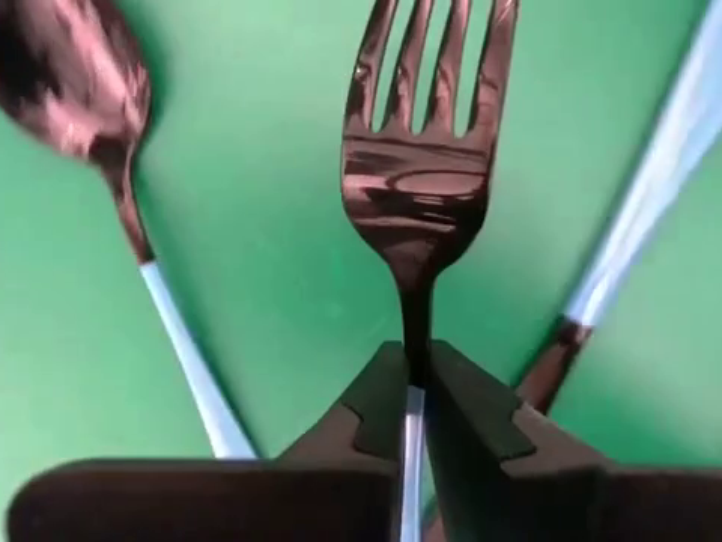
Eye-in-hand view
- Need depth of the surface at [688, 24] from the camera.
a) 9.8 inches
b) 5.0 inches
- b
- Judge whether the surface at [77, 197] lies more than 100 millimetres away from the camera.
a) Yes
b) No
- a
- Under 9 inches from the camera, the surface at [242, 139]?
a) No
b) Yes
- b
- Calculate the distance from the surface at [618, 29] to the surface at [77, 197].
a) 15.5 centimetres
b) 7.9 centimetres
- a
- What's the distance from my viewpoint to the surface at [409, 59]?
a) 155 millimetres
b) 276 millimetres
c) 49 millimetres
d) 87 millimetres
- d
